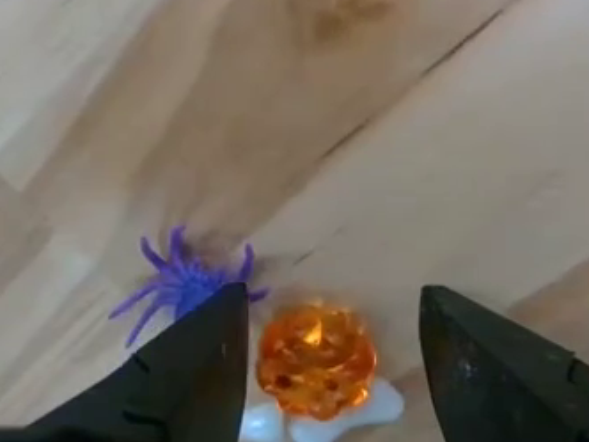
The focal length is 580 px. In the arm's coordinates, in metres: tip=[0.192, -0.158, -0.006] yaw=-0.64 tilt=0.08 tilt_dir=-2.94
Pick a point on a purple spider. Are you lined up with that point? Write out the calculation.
Purple spider: at (185, 283)
Where the gripper would land: (335, 291)
Gap right in the image ≈ -0.031 m
Gap up in the image ≈ 0.001 m
Image right, in the arm's axes = (cos(yaw), sin(yaw)) = (cos(-0.64), sin(-0.64)) = (0.802, -0.597)
Image up, in the arm's axes = (-sin(yaw), cos(yaw)) = (0.597, 0.802)
Move = gap right · image right + gap up · image up = -0.031 · (0.802, -0.597) + 0.001 · (0.597, 0.802) = (-0.024, 0.019) m
New position = tip + move = (0.192, -0.158) + (-0.024, 0.019) = (0.168, -0.139) m
Length of the move = √((-0.024)² + 0.019²) = 0.031 m
Lined up (within 0.02 m)? 0.031 ≥ 0.02, so no
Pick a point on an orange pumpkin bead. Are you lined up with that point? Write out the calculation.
Orange pumpkin bead: at (316, 364)
Where the gripper would land: (335, 291)
Gap right in the image ≈ -0.003 m
Gap up in the image ≈ -0.012 m
Image right, in the arm's axes = (cos(yaw), sin(yaw)) = (cos(-0.64), sin(-0.64)) = (0.802, -0.597)
Image up, in the arm's axes = (-sin(yaw), cos(yaw)) = (0.597, 0.802)
Move = gap right · image right + gap up · image up = -0.003 · (0.802, -0.597) + (-0.012) · (0.597, 0.802) = (-0.010, -0.008) m
New position = tip + move = (0.192, -0.158) + (-0.010, -0.008) = (0.182, -0.166) m
Length of the move = √((-0.010)² + (-0.008)²) = 0.013 m
Lined up (within 0.02 m)? 0.013 < 0.02, so yes
